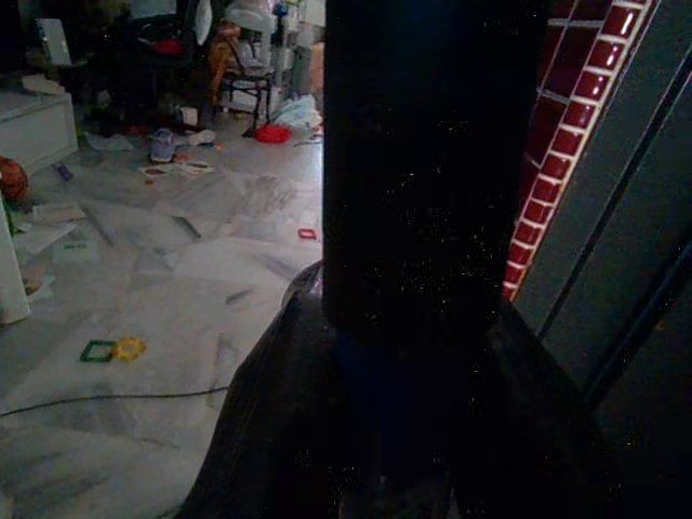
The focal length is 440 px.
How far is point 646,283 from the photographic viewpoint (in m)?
0.337

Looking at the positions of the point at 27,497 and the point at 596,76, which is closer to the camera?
the point at 596,76

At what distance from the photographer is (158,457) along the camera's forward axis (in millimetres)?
921

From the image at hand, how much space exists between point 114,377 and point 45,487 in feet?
0.889

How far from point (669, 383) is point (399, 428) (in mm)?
394

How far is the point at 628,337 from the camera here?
0.360m

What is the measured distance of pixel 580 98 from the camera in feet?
1.080

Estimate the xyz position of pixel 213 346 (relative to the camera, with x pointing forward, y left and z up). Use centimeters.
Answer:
(121.7, 36.8, -25.4)

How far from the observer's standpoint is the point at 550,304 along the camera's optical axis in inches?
15.06

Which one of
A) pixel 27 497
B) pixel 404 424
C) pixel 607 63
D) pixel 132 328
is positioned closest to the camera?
pixel 404 424

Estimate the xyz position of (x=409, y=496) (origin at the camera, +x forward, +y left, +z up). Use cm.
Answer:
(7.0, -1.0, -3.9)

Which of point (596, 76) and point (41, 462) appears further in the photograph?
point (41, 462)

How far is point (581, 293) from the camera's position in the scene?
14.35 inches

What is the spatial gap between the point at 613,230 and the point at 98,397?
3.586 ft

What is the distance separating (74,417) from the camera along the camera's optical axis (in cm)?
96.2

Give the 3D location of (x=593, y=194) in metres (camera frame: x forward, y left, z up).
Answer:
(0.334, -0.188, 0.046)

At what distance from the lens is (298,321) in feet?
0.224

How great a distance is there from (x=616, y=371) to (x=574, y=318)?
59 mm

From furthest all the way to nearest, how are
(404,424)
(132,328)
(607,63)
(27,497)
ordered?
(132,328) → (27,497) → (607,63) → (404,424)

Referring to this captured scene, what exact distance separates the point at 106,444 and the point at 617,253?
100.7 cm

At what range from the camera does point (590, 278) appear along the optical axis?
35.6 centimetres

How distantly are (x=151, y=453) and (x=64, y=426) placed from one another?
201 millimetres
